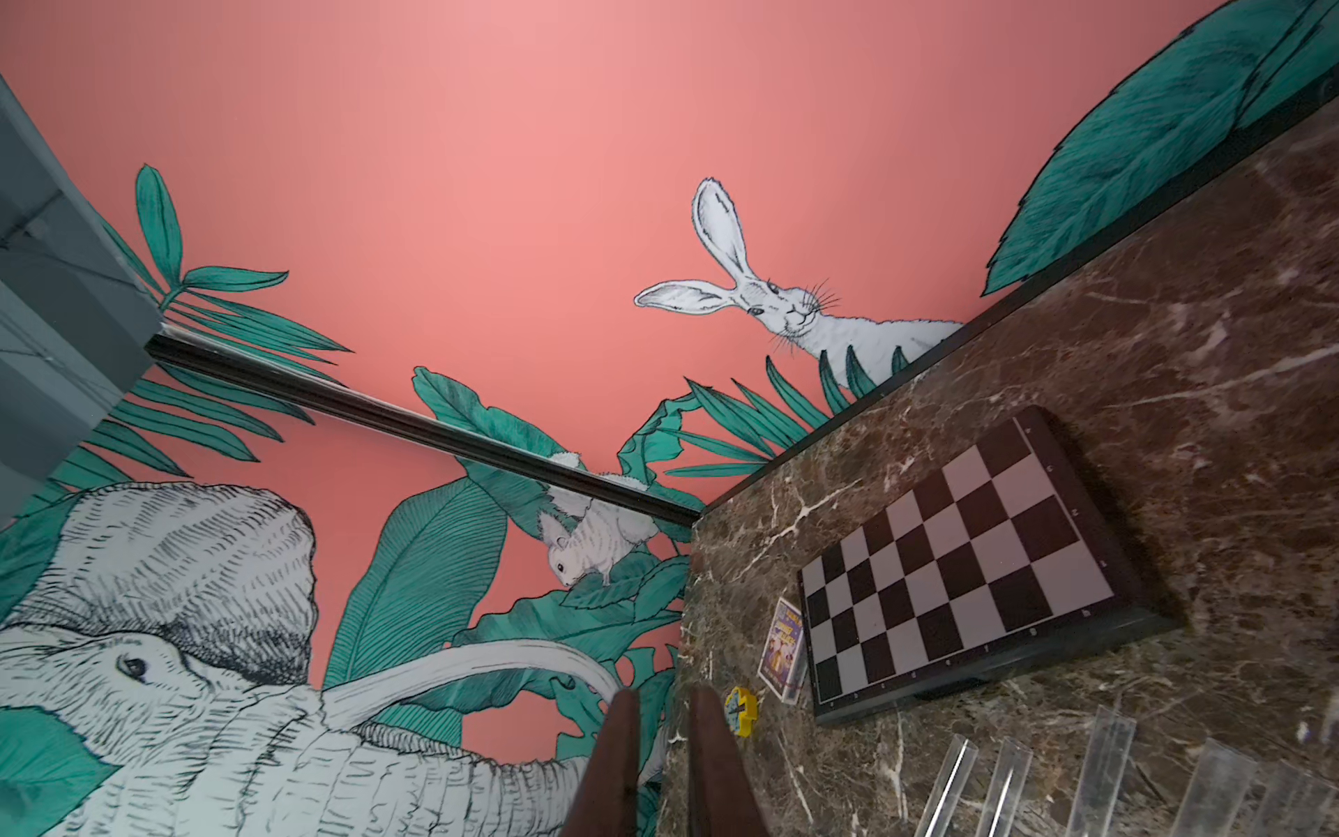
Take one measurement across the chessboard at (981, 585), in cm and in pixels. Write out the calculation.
Actual span ≈ 27.3 cm
Opposite edges: (812, 688), (1100, 515)
Span in pixels = sqrt((1100 - 812)^2 + (688 - 515)^2) = 336 px
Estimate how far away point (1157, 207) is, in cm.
32.7
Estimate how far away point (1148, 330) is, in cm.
30.5
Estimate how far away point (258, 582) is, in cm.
67.8
